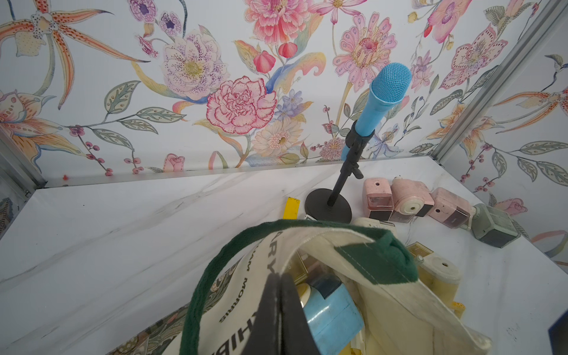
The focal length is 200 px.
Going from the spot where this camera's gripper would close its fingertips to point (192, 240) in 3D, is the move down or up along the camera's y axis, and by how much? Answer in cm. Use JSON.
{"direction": "down", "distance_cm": 6.7}

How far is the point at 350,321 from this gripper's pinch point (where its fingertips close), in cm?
18.4

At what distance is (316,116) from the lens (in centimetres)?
51.4

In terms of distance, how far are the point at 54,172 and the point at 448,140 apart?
3.753ft

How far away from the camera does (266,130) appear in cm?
50.0

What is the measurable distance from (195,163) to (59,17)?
307 millimetres

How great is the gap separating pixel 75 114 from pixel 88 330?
0.34 meters

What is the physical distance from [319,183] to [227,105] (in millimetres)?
291

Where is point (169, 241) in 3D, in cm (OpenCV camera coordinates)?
(-20.5, 11.7, 36.5)

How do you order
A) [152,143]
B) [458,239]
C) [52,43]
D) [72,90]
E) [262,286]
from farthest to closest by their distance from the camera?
[458,239]
[152,143]
[72,90]
[52,43]
[262,286]

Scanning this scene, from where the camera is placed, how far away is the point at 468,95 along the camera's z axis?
626 millimetres

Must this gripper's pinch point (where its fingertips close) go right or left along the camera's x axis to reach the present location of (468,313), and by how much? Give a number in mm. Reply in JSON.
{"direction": "right", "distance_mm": 336}

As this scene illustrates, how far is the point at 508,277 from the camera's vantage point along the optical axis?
416 mm

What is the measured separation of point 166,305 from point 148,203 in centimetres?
20.0

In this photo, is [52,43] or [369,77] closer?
[52,43]

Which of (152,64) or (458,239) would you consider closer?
(152,64)

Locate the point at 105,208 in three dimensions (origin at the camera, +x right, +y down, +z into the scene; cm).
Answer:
(-34.6, 6.4, 39.1)

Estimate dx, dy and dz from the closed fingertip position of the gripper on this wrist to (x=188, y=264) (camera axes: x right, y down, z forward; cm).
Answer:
(-16.1, 9.6, 24.8)

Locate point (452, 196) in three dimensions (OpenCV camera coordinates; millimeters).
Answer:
(425, 54, 495)

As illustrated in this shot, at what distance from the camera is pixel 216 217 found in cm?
41.6

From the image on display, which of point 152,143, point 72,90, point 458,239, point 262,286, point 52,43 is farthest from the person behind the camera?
point 458,239

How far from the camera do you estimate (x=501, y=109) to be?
0.60 m

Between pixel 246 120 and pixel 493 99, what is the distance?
0.76 meters

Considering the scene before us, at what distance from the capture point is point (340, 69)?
45.3cm

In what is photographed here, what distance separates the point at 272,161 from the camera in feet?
1.88

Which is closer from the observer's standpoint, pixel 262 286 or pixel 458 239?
pixel 262 286

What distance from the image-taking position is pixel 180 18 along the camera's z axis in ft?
1.06
